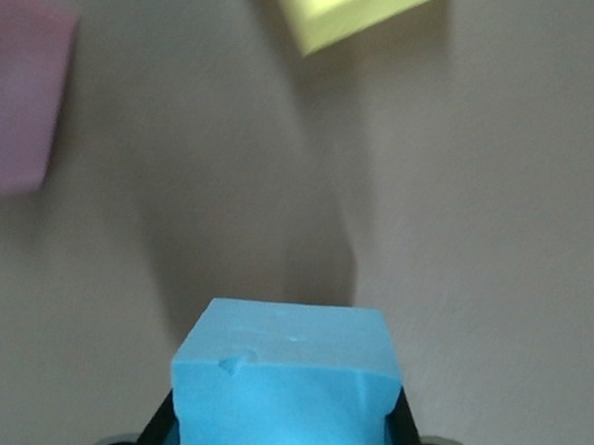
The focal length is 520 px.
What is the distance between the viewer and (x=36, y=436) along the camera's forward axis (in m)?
0.218

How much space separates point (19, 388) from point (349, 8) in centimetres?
19.6

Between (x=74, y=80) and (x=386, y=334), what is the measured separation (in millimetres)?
147

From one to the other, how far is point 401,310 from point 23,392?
0.526ft

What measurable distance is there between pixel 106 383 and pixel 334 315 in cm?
10.7

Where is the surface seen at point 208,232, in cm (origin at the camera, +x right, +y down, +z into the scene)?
(-3.5, 0.4, 20.5)

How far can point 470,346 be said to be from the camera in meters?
0.213

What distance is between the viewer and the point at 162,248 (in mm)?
206

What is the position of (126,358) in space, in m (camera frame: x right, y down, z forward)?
(-0.070, 0.056, 0.213)

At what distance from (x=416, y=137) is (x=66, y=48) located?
0.135 metres

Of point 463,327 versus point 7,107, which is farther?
point 463,327

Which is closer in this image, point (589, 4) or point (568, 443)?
point (589, 4)

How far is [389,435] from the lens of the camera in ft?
0.422

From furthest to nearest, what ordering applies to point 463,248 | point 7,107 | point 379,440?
point 463,248 > point 7,107 > point 379,440

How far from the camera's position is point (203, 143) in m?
0.200

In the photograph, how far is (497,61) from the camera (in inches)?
7.71

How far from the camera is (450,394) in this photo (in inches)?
8.52

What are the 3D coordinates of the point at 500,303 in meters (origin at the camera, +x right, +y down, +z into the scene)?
(0.085, 0.034, 0.210)

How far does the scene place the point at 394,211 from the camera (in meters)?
0.204

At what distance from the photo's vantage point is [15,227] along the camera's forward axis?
0.671 feet

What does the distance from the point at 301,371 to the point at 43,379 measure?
5.49 inches

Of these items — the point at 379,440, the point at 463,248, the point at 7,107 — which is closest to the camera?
the point at 379,440

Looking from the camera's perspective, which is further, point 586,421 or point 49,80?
point 586,421
